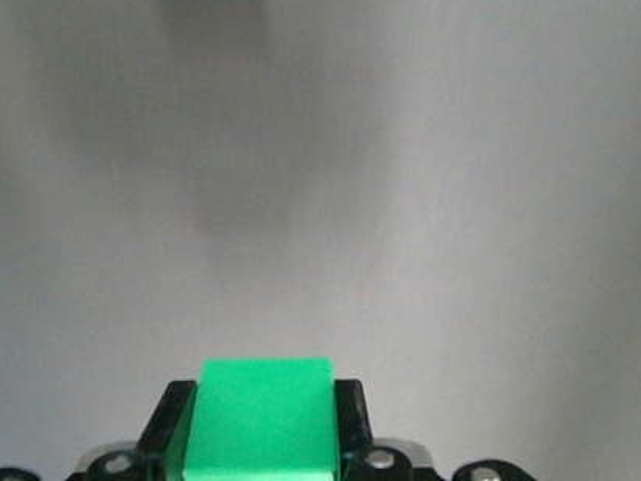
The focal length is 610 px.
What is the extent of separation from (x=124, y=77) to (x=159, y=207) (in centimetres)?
6.3

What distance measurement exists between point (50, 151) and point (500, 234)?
20.1 centimetres

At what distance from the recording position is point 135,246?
289 millimetres

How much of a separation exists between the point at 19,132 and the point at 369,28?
0.502 ft

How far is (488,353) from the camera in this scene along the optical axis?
1.058 ft

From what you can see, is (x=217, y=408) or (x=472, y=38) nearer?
(x=217, y=408)

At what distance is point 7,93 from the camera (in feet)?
0.791

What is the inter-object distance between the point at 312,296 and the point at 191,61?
13.0 cm

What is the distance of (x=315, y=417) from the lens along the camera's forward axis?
0.144m

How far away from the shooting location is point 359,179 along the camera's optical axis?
260mm

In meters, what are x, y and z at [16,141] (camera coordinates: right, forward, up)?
(-0.131, 0.255, 0.043)

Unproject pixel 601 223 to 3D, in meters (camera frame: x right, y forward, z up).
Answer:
(0.123, 0.268, 0.008)

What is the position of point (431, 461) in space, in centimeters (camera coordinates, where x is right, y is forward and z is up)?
(6.9, 38.5, -13.7)

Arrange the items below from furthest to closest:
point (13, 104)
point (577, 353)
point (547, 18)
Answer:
point (577, 353) > point (13, 104) > point (547, 18)

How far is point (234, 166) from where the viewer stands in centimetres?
25.9

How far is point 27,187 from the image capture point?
270 mm

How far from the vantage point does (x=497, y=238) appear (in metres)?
0.276

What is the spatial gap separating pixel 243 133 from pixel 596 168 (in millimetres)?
146

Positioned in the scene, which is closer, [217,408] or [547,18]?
[217,408]

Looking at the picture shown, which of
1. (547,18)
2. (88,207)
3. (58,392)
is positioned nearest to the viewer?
(547,18)

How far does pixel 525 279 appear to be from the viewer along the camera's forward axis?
29.0 cm

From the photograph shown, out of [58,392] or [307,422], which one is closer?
[307,422]

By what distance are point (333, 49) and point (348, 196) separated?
67 mm
